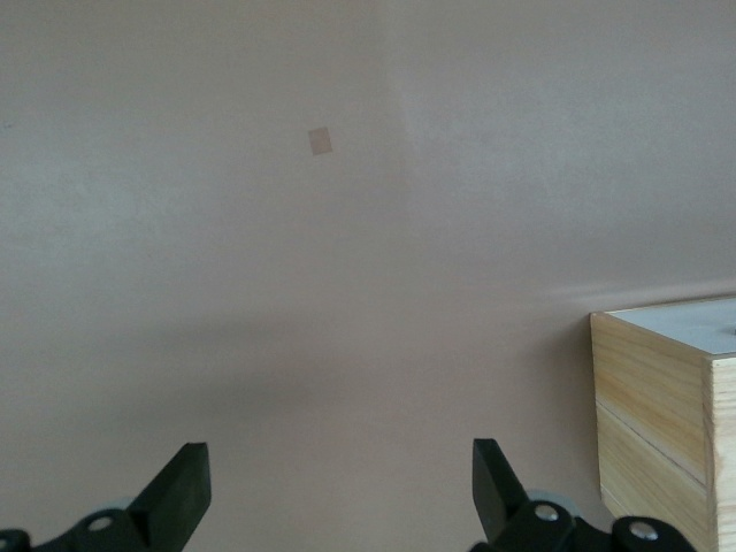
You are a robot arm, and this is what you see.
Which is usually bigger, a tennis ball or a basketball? A basketball
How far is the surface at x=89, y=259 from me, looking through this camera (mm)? ~543 mm
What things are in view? Wooden box, black gripper fingers, small tan square, plain surface
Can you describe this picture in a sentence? Two black gripper fingers reach in from the bottom over a plain greyish-beige surface, with a light wooden box at the right edge.
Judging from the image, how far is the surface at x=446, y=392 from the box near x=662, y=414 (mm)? ~230 mm
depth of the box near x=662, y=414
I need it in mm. ~413 mm
